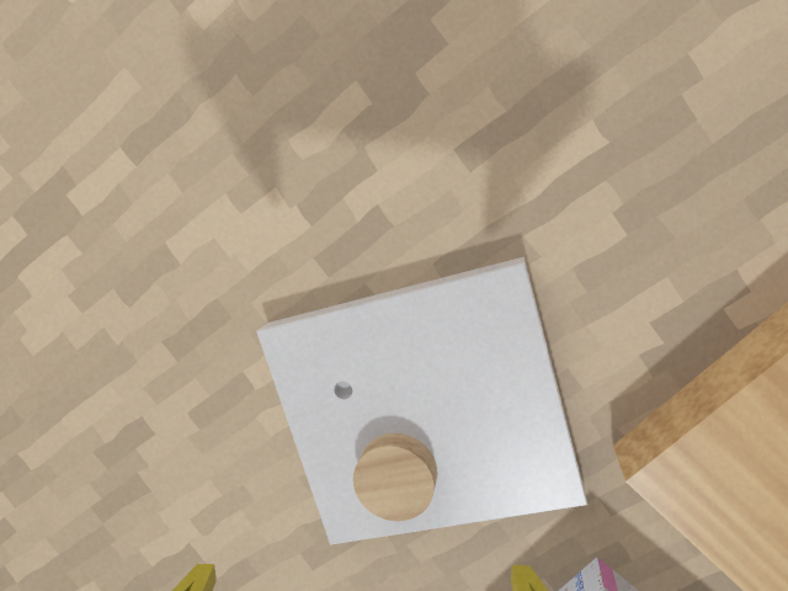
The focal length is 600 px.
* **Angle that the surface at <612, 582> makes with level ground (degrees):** 90
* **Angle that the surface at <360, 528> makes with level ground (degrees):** 0
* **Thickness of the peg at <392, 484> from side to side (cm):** 3.0
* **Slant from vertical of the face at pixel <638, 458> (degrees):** 0
